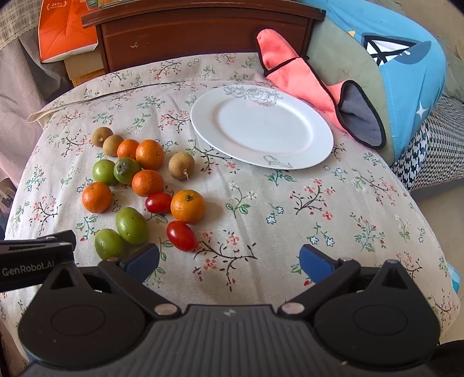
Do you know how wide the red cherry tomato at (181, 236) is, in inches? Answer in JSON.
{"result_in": 0.8}
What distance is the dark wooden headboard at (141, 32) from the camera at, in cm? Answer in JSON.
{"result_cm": 29.9}
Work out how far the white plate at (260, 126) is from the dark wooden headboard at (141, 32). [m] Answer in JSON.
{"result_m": 0.301}
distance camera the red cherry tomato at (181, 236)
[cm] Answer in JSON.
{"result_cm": 17.6}
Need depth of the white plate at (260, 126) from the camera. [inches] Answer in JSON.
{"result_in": 11.5}
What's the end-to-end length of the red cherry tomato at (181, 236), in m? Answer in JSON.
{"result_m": 0.031}
